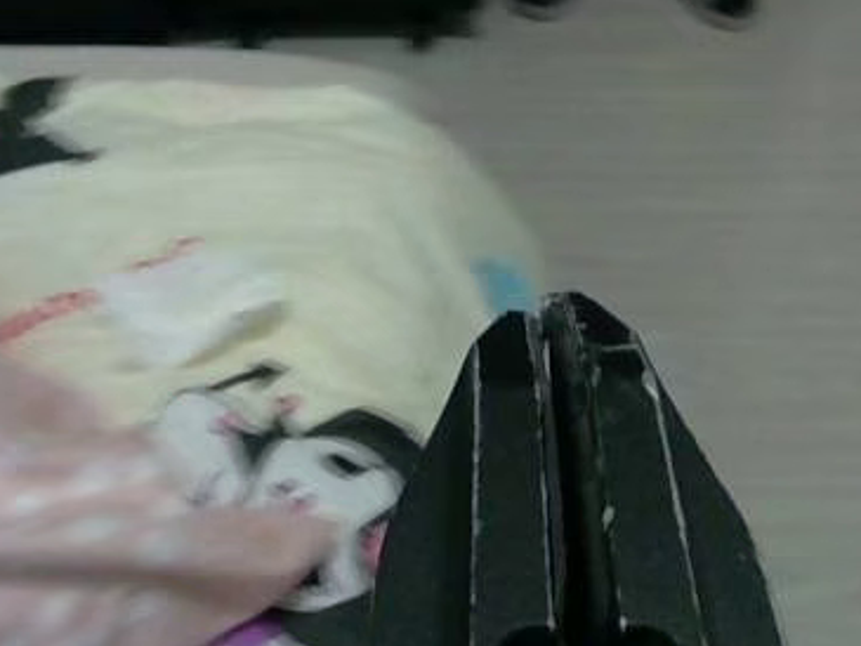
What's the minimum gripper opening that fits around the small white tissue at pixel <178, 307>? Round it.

9 cm

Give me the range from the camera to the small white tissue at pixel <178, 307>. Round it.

55 cm

